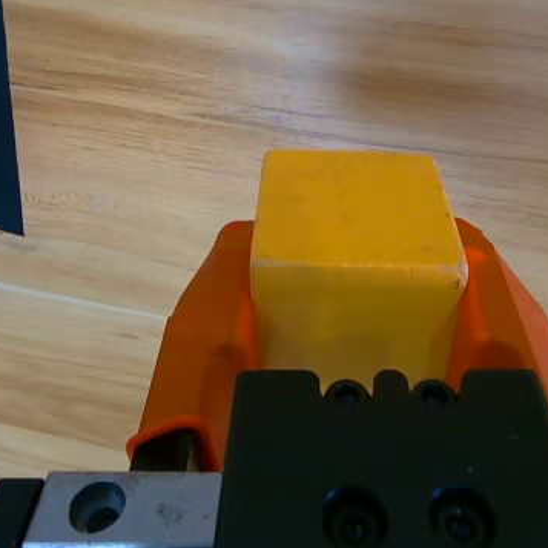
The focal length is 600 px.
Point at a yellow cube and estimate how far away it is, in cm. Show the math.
Pixel: (358, 258)
Edges: (252, 269), (465, 269)
Apparent span = 465 - 252 = 213 px
Real span ≈ 4.0 cm
Depth = focal length · real span / apparent span = 600 · 4.0 / 213 = 11.3 cm
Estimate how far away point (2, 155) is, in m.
0.244
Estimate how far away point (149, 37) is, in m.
0.213
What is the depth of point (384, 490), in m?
0.068
